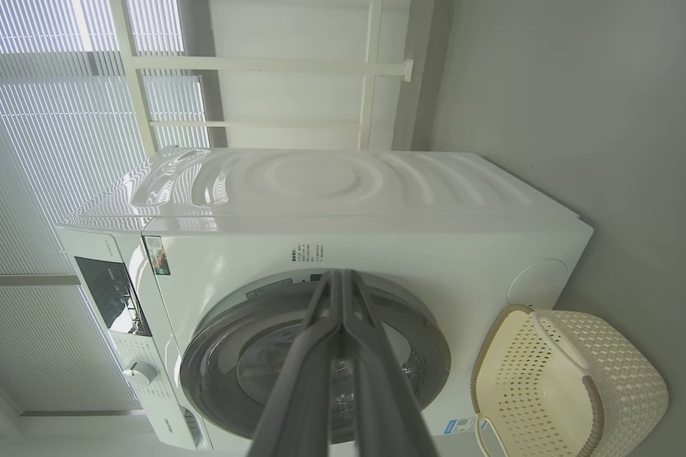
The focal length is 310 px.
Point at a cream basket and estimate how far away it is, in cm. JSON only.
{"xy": [562, 387], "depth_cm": 59.3}
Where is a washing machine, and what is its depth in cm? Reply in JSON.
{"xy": [372, 209], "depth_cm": 52.9}
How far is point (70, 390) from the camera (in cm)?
232.1
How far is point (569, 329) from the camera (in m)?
0.452
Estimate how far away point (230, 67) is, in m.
1.231
